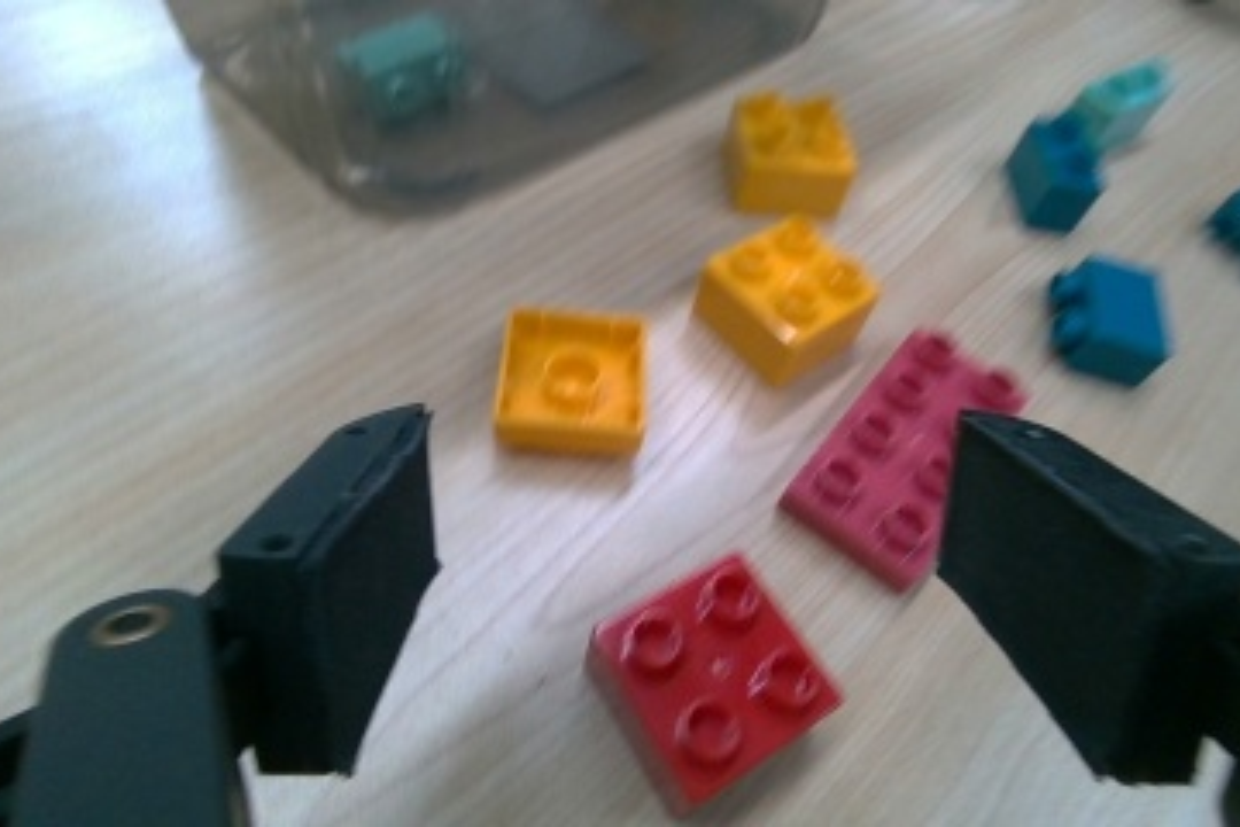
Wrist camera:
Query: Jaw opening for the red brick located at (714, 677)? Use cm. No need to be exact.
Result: 3
